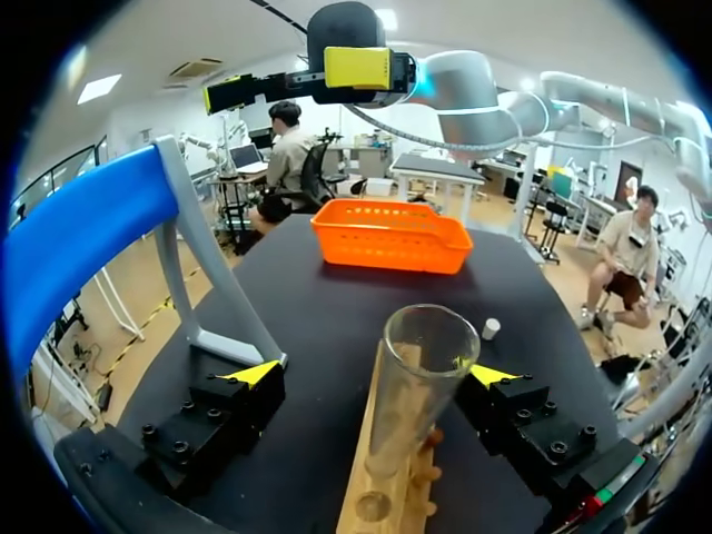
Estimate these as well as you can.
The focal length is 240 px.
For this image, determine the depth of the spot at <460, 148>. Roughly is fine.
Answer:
Approximately 26 centimeters
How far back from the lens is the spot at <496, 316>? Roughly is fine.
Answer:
Approximately 34 centimeters
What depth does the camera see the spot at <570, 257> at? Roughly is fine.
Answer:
Approximately 219 centimeters
